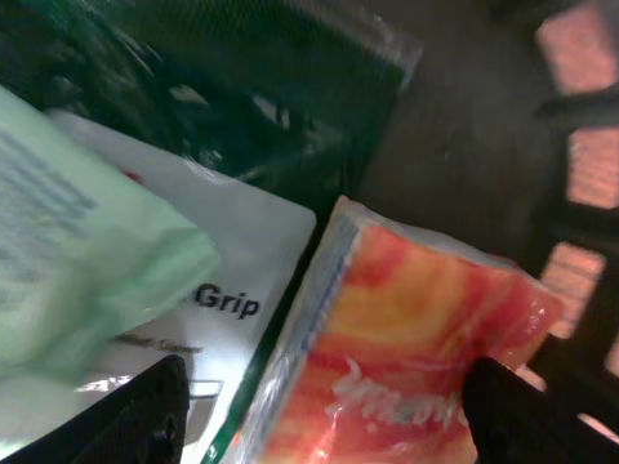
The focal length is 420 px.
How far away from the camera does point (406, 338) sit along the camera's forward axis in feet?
0.262

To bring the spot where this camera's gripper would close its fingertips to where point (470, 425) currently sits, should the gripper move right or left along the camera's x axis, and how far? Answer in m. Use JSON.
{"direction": "right", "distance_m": 0.033}

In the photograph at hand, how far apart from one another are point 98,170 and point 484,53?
8.0cm

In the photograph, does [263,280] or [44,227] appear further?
[263,280]

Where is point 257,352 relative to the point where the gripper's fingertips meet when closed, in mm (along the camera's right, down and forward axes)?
(-15, -4, 8)

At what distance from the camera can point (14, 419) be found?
0.072 m

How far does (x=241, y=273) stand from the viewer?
9.3 centimetres

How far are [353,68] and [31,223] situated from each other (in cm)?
6.6

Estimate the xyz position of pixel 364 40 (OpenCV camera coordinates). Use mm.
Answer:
(12, -40, 87)

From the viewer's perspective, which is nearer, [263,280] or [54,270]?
[54,270]

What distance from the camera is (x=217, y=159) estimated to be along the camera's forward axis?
0.086m

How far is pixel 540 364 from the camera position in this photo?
9.3 centimetres

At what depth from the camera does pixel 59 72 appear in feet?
0.254

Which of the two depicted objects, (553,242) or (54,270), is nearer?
(54,270)

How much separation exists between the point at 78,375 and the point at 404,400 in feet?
0.208

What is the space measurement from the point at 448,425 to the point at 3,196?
0.309 feet

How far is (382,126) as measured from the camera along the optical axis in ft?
0.307

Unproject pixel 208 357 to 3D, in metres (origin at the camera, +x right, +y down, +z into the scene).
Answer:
(-0.024, 0.029, 0.099)

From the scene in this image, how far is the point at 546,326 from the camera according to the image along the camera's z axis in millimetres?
90

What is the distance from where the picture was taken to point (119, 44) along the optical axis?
0.078m

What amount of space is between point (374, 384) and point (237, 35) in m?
0.073

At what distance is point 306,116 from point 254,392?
0.070 meters

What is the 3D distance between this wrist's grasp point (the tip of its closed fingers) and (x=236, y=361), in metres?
0.021

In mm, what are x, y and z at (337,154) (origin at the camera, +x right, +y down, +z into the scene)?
(6, -17, 92)
